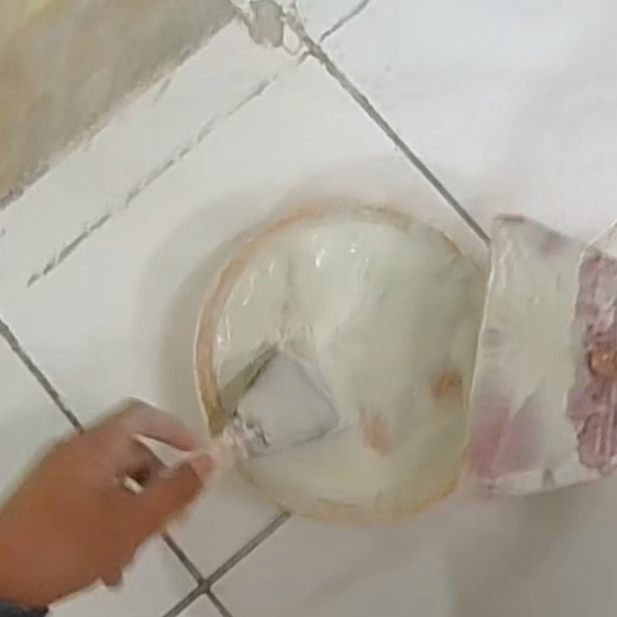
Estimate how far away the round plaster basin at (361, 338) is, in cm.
50.2
